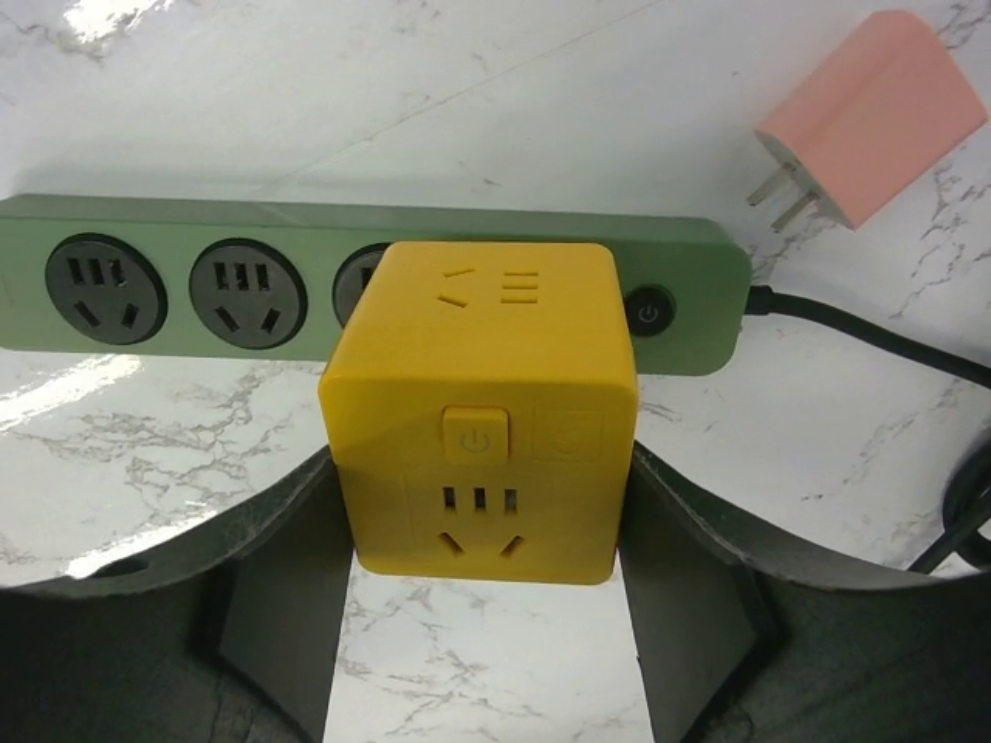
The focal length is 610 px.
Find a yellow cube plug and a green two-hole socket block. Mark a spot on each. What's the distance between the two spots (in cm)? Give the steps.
Yellow cube plug: pixel (480, 380), depth: about 10.7 cm
Green two-hole socket block: pixel (683, 256), depth: about 18.1 cm
Gap in the image plane: about 6.9 cm
Depth gap = 18.1 - 10.7 = 7.4 cm
Distance = sqrt(gap in the image plane^2 + depth gap^2) = sqrt(6.9^2 + 7.4^2) = 10.1 cm
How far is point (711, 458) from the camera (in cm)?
25.1
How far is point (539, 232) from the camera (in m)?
0.182
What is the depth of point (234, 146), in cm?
19.6
